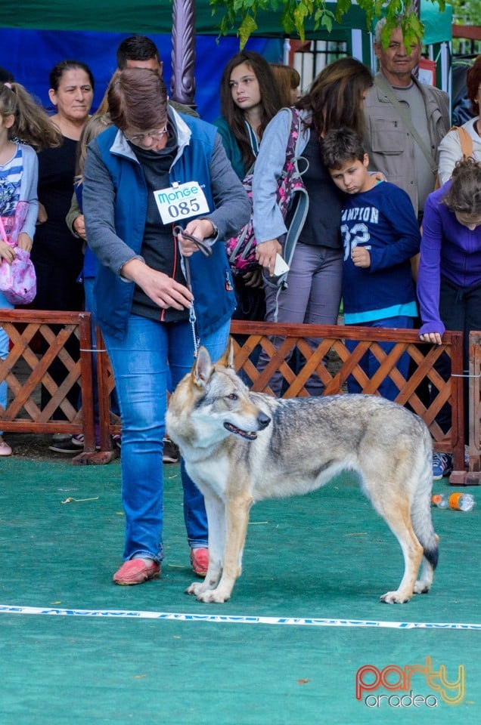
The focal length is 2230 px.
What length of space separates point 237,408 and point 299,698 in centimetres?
241

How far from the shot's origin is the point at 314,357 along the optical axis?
14.8 metres

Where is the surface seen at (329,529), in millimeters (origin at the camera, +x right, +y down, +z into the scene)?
(479, 899, 12015)

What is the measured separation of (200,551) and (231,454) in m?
0.86

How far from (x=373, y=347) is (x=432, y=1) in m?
2.34

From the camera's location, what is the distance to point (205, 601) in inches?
361

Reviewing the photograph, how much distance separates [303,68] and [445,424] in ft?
49.9

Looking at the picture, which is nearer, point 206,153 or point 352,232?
point 206,153

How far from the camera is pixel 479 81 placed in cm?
1507

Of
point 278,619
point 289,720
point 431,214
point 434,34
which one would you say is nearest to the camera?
point 289,720

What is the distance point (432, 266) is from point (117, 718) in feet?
26.4

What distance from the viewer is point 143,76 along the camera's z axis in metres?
8.91

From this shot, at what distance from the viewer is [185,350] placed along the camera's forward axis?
9703mm

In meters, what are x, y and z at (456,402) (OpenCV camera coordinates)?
(1.40, 0.26, 14.44)

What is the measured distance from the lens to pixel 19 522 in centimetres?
1197

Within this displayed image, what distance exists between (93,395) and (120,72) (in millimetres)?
6299

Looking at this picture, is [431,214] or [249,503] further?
[431,214]

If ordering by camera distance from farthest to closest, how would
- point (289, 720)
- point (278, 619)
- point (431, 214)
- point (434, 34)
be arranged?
point (434, 34)
point (431, 214)
point (278, 619)
point (289, 720)

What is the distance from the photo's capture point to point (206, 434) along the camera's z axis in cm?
917

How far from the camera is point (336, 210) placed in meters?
14.7

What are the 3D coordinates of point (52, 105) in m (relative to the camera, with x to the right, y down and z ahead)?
(-1.71, -2.34, 20.28)

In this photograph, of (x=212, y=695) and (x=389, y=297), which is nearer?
(x=212, y=695)

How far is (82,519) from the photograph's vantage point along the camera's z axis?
40.0 feet
